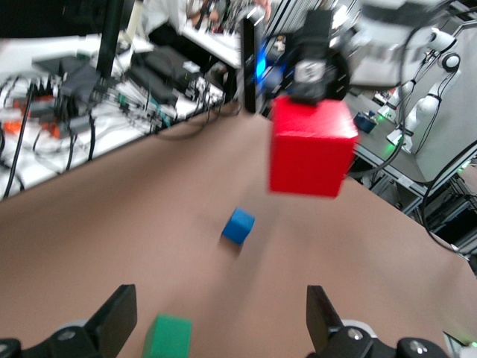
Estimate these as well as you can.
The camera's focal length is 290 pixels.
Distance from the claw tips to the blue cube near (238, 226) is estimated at 0.450 m.
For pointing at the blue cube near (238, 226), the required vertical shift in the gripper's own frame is down.
